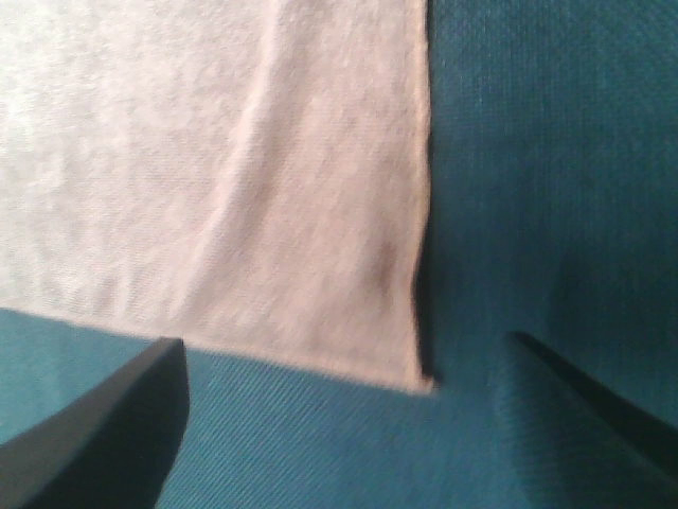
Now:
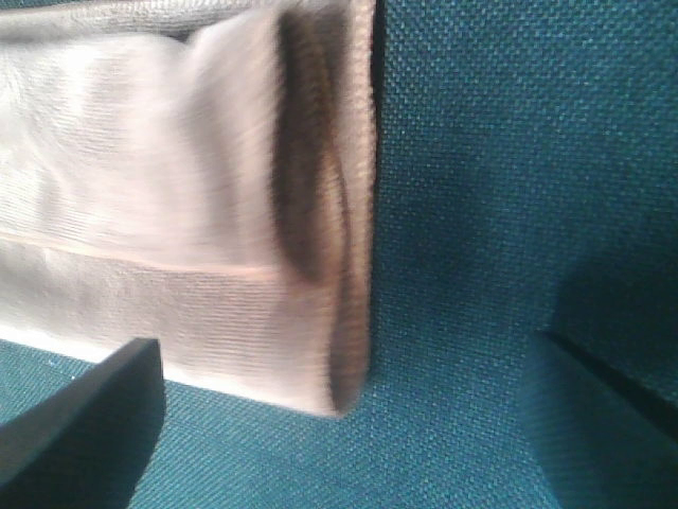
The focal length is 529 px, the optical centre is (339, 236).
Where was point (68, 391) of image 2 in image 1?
on the gripper
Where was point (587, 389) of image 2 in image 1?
on the gripper
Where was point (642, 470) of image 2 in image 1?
on the gripper
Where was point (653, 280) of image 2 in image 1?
out of view
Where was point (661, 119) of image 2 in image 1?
out of view
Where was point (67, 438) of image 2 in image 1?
on the gripper
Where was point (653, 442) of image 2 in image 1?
on the gripper
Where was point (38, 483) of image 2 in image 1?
on the gripper
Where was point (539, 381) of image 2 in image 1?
on the gripper
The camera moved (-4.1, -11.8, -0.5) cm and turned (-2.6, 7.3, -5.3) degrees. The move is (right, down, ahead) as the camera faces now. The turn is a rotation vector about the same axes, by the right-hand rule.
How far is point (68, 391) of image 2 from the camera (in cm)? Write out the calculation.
In image 1: it moves with the camera, so can't triangulate
Depth ≈ 9.2 cm
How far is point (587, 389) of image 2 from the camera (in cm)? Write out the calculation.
In image 1: it moves with the camera, so can't triangulate
Depth ≈ 9.3 cm
